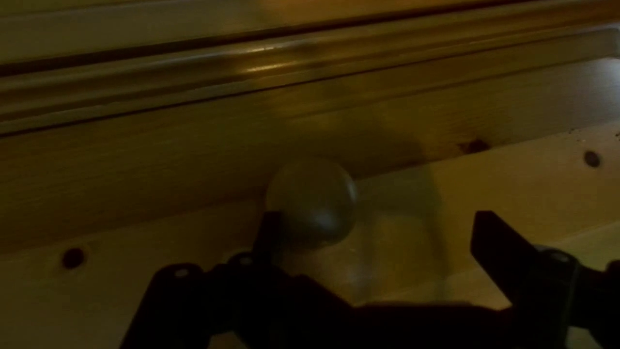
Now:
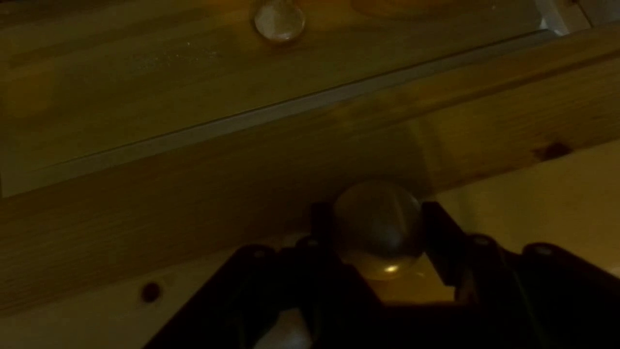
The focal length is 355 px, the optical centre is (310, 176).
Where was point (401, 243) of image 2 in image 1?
moved
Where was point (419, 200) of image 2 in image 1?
moved
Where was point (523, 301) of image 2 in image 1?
on the gripper
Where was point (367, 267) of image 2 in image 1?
moved
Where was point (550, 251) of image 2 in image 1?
on the gripper
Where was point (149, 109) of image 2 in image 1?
out of view
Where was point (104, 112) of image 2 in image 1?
out of view
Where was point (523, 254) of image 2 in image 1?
on the gripper
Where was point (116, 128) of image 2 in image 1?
out of view
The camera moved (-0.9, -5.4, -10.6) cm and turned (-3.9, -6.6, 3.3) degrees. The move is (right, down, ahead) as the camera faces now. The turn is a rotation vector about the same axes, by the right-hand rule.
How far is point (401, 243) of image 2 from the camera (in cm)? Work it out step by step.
Same point in image 1: it moved, so can't triangulate
Estimated depth ≈ 14.1 cm
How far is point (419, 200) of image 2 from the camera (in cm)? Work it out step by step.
Same point in image 1: it moved, so can't triangulate
Estimated depth ≈ 16.7 cm
